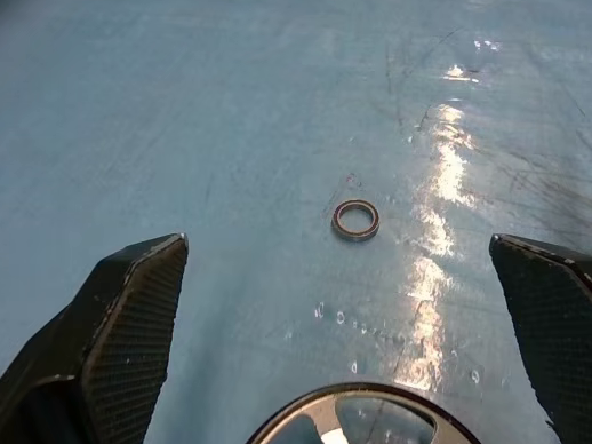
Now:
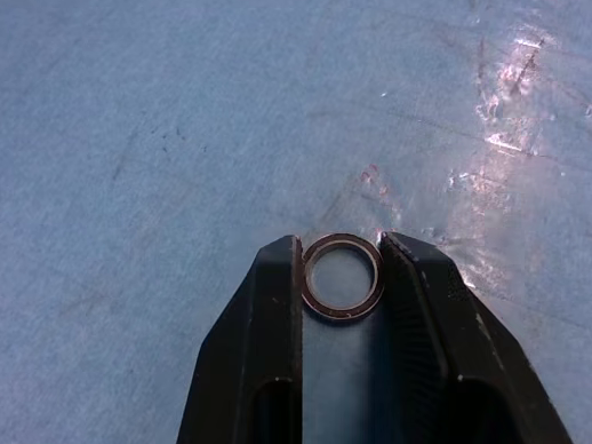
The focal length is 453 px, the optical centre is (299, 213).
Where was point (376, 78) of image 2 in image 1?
[346, 132]
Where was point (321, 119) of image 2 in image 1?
[320, 155]
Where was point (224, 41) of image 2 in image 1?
[255, 122]
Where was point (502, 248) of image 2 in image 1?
[424, 201]
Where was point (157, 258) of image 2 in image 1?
[242, 232]
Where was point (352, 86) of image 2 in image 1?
[333, 137]
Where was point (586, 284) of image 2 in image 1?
[467, 211]
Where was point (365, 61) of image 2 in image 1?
[338, 124]
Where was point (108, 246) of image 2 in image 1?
[211, 231]
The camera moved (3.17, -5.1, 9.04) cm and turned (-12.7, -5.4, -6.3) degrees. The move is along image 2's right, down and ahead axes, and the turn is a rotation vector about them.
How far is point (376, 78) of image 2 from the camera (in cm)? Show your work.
Same point in image 1: (346, 132)
Lens distortion: small
Corrected for the turn = (346, 132) rotated by (12.7, 5.4, 6.3) degrees = (410, 29)
Parallax in y = 29 - 78 = -49 px
Pixels from centre = 29 - 213 = -184 px
Depth = (focal length * move down - pixels from centre * move ahead) / parallax = (453 * (-5.1) - (-184) * 9.04) / (-49) = (-2310.3 - (-1663.36)) / (-49) = -646.94 / (-49) = 13.2 cm
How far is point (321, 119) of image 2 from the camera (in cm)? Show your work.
Same point in image 1: (320, 155)
Lens distortion: small
Corrected for the turn = (320, 155) rotated by (12.7, 5.4, 6.3) degrees = (378, 53)
Parallax in y = 53 - 119 = -66 px
Pixels from centre = 53 - 213 = -160 px
Depth = (focal length * move down - pixels from centre * move ahead) / parallax = (453 * (-5.1) - (-160) * 9.04) / (-66) = (-2310.3 - (-1446.4)) / (-66) = -863.9 / (-66) = 13.1 cm
